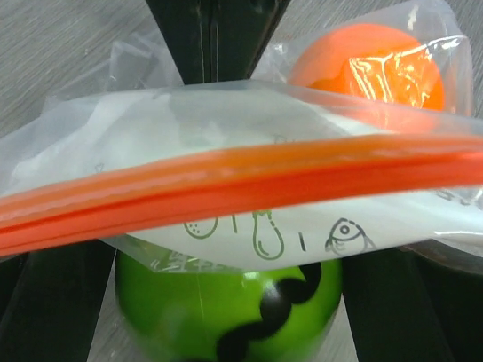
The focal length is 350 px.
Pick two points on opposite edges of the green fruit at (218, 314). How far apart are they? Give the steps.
Physical size ≈ 6.4 cm
Edge pixels: (123, 311), (330, 318)
Size in the image = √((330 − 123)² + (318 − 311)²) = 207 px
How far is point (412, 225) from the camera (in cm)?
7.7
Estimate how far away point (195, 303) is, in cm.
9.5
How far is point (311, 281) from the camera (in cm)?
10.1
